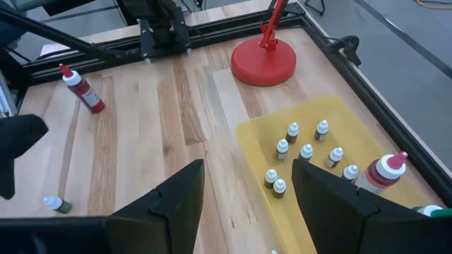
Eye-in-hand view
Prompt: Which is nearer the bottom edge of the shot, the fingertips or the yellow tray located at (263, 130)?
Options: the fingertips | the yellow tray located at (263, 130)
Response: the fingertips

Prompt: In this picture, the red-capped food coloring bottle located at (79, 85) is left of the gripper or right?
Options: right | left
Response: left

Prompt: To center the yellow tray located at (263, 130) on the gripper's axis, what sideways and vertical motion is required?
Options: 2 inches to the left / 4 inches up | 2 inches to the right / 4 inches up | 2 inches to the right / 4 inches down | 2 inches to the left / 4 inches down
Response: 2 inches to the right / 4 inches down

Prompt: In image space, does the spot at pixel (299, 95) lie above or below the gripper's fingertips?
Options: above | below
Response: above

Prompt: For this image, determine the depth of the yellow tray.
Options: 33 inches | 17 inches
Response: 17 inches

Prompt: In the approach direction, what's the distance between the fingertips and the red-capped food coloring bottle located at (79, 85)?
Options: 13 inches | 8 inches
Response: 13 inches

